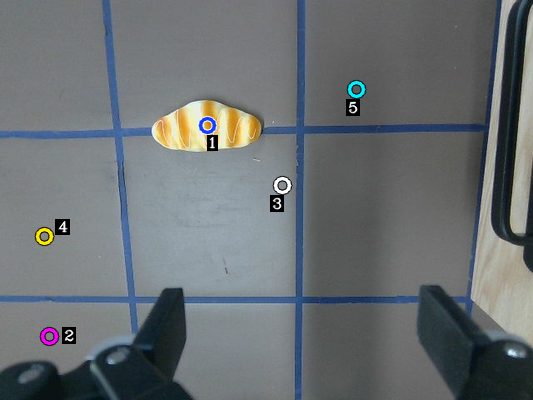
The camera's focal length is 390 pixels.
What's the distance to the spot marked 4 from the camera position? About 54.1 centimeters.
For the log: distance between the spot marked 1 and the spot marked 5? About 19.1 centimeters.
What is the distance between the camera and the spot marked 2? About 57.6 centimeters.
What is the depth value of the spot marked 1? About 47.3 centimeters.
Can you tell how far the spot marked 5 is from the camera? About 48.7 centimeters.
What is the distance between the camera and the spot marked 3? About 51.6 centimeters.
